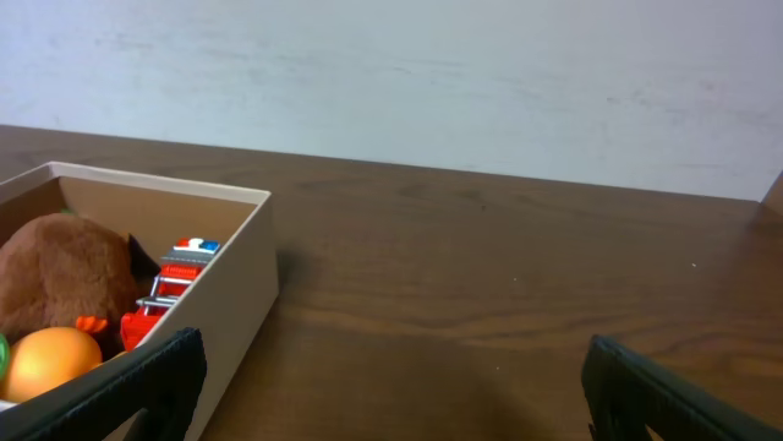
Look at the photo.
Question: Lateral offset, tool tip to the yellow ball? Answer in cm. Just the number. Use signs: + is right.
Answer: -18.2

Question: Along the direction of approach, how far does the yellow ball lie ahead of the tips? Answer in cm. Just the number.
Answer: 9.2

